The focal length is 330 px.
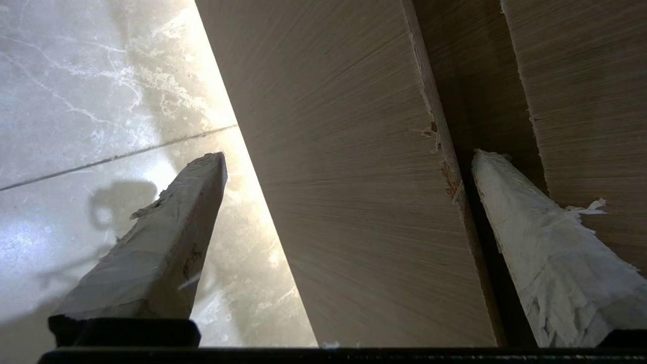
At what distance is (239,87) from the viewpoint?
0.281m

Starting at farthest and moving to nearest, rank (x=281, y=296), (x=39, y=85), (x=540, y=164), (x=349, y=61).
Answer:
(x=281, y=296) → (x=39, y=85) → (x=349, y=61) → (x=540, y=164)

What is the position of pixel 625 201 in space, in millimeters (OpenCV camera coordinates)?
(76, 5, 81)

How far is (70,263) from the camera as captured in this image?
0.427m

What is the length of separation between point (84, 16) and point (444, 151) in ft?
1.784

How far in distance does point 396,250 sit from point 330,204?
0.185 feet

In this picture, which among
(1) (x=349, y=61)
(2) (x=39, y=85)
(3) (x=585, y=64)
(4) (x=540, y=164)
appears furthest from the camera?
(2) (x=39, y=85)

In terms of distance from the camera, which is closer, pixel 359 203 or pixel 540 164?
pixel 540 164

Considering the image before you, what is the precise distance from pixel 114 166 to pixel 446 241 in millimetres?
473

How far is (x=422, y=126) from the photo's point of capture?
0.416 feet

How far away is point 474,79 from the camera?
11.5 centimetres

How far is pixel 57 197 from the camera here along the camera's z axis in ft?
1.394

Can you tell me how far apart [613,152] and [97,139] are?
21.07 inches

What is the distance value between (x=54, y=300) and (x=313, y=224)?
1.323 ft

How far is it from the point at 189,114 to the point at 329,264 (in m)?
0.378

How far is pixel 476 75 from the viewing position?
0.114m

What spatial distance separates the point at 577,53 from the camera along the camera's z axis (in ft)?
0.260

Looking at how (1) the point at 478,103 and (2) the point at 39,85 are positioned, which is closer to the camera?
(1) the point at 478,103

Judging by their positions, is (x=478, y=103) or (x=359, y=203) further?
(x=359, y=203)

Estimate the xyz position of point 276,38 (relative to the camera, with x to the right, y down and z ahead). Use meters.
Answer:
(-0.029, -0.088, 0.199)

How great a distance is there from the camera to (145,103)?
477mm

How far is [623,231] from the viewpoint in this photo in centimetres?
8.6

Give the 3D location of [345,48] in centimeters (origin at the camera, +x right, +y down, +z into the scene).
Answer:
(1.0, -6.0, 14.6)
